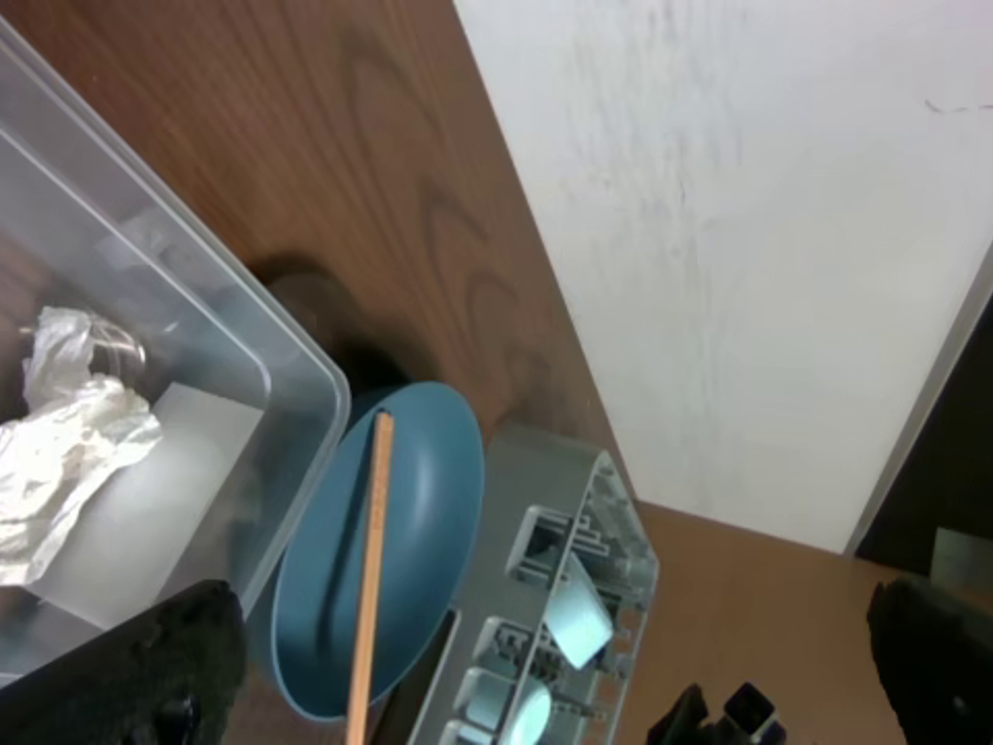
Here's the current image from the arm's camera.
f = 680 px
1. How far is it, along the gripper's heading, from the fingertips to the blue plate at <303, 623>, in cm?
About 22.6 cm.
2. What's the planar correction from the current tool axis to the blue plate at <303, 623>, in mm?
Go 151 mm left and 242 mm down.
